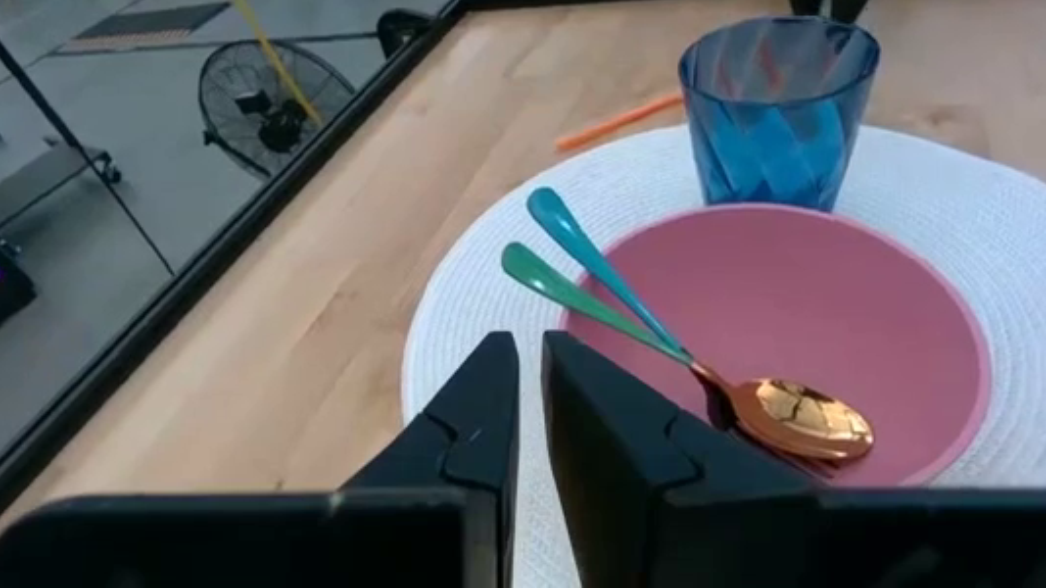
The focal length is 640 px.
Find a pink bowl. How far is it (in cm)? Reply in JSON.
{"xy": [851, 324], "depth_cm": 27.0}
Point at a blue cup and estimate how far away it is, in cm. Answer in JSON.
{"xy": [778, 106], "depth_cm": 28.2}
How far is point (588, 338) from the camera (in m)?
0.276
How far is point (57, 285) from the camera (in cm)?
235.5
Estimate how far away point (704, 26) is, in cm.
58.6
